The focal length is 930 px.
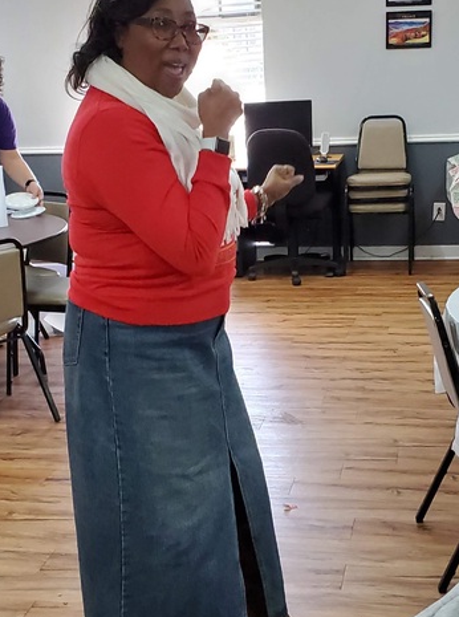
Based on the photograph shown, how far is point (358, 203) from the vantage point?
20.9 ft

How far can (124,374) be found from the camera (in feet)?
6.01

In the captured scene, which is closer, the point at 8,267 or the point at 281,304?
the point at 8,267

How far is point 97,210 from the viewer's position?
5.78 feet

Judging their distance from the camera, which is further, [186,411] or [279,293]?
[279,293]

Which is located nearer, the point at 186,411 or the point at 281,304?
the point at 186,411

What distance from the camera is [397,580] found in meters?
2.59

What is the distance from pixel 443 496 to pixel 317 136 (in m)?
4.14

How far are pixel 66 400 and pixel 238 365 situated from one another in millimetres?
2614

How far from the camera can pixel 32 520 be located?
121 inches

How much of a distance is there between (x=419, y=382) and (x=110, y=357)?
2628mm

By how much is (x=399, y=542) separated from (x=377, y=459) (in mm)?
618

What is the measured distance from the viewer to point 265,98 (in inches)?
270

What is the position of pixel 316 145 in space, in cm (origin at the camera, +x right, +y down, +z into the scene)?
(63, -118, 675)

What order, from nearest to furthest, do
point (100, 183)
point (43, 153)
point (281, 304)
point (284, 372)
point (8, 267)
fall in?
point (100, 183)
point (8, 267)
point (284, 372)
point (281, 304)
point (43, 153)

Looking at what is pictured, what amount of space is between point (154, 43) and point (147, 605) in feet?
3.74

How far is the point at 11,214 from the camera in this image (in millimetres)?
4362

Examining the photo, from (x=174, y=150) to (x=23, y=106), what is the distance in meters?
5.71

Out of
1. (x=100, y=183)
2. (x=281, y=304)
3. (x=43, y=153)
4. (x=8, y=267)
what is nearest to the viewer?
(x=100, y=183)

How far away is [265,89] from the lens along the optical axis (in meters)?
6.83

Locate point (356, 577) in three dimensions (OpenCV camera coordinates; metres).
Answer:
(0.36, 0.77, 2.62)

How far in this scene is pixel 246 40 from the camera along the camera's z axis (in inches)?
267

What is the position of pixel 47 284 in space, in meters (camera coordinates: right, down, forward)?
(-0.84, -0.11, 4.29)
